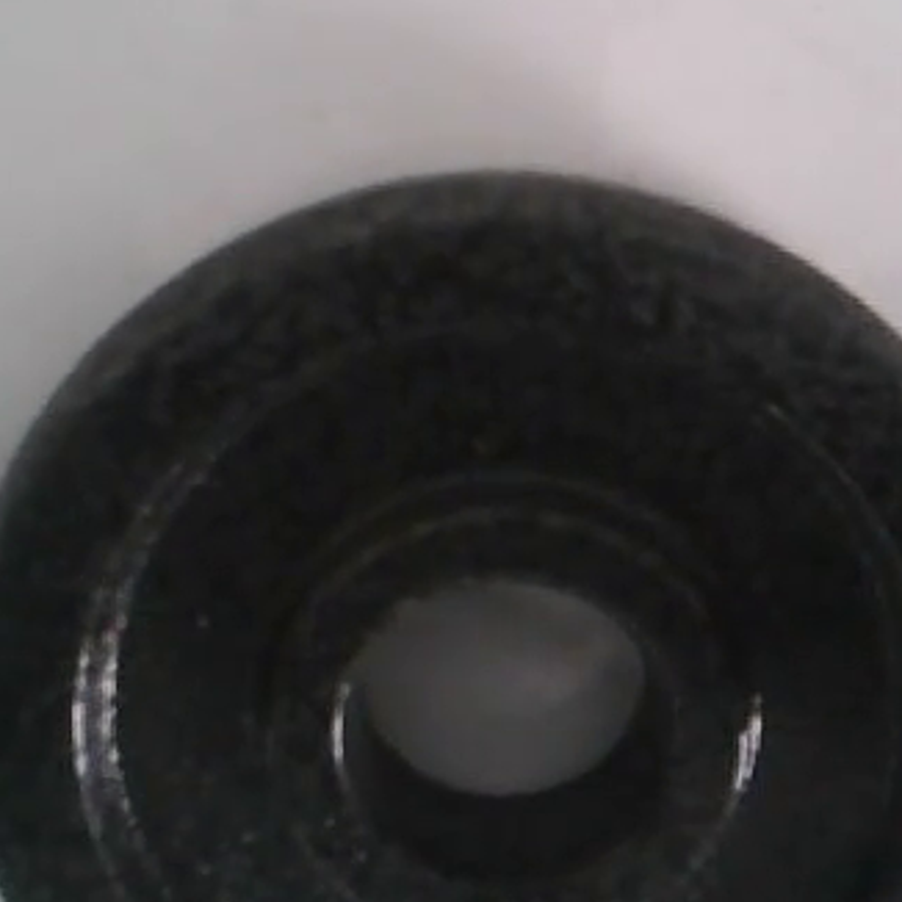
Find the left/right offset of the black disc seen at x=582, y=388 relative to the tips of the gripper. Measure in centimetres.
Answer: About 0.5cm to the right.
